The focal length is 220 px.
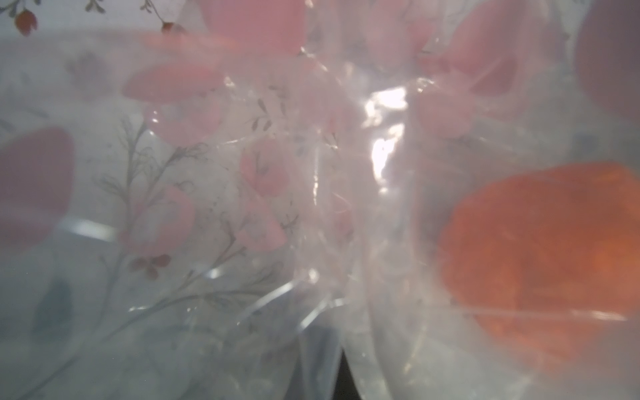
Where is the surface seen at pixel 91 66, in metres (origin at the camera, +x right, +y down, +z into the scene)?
(-0.098, -0.053, 0.096)

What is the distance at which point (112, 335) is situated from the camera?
86 mm

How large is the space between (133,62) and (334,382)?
5.54 inches

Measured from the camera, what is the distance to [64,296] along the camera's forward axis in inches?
3.35

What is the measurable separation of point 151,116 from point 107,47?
0.112 feet

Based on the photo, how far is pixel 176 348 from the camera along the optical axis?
0.089m

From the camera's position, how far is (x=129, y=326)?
0.088 metres

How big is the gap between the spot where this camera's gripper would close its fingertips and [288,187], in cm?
5.9

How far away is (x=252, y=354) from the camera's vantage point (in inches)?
3.67

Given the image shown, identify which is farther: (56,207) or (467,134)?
(467,134)

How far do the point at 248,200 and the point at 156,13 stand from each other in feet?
0.299

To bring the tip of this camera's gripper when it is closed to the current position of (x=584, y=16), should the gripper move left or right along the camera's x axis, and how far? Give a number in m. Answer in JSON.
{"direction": "right", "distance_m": 0.167}

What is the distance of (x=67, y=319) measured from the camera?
0.085 m

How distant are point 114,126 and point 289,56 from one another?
0.083 metres

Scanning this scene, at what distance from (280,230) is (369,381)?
7.3cm

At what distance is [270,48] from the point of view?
111mm

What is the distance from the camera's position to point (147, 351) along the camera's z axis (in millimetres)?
88

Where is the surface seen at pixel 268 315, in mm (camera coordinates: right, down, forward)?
(-22, 46, 96)

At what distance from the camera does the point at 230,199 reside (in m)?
0.100

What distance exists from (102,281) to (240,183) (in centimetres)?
6.3

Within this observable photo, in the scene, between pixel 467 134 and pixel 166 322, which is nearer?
pixel 166 322

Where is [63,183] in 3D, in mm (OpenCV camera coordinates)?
(-102, -6, 89)

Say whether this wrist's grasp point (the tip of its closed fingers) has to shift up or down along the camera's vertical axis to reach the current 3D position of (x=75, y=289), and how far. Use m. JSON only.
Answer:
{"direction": "up", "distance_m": 0.018}

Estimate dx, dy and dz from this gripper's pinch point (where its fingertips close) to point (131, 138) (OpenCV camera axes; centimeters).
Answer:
(-8.0, -7.5, 0.0)

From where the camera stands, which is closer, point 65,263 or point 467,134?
point 65,263
